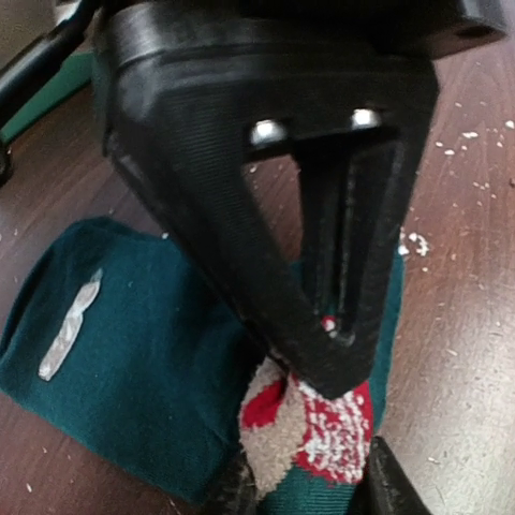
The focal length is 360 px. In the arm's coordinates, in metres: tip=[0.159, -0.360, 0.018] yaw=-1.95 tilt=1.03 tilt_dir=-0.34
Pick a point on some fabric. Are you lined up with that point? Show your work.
Fabric: at (148, 386)
Where the gripper would land if lowered vertically: (313, 451)
Error right in the picture: about -0.058 m
Error up in the picture: about 0.019 m
Picture right, in the arm's axes = (cos(yaw), sin(yaw)) = (cos(-1.95), sin(-1.95)) = (-0.370, -0.929)
Picture up, in the arm's axes = (-sin(yaw), cos(yaw)) = (0.929, -0.370)
Move = error right * picture right + error up * picture up = -0.058 * (-0.370, -0.929) + 0.019 * (0.929, -0.370) = (0.039, 0.047) m
Target = tip + move = (0.159, -0.360) + (0.039, 0.047) = (0.198, -0.313) m
Length of the move = sqrt(0.039^2 + 0.047^2) = 0.061 m
Lined up (within 0.02 m)? 0.061 >= 0.02, so no
